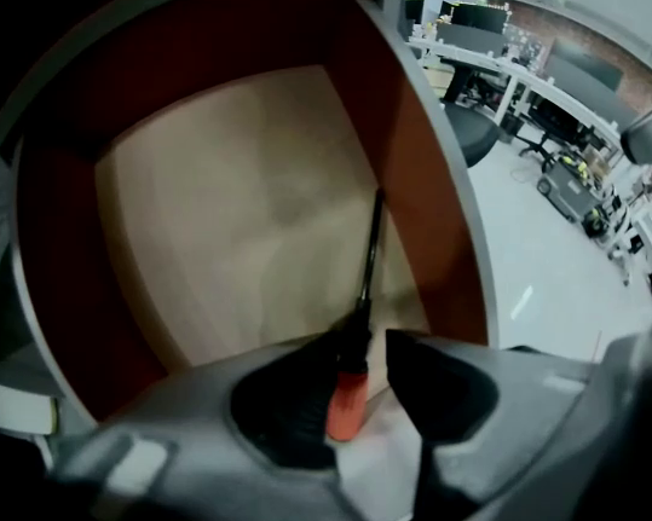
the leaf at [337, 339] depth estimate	leaf not found
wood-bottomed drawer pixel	[203, 227]
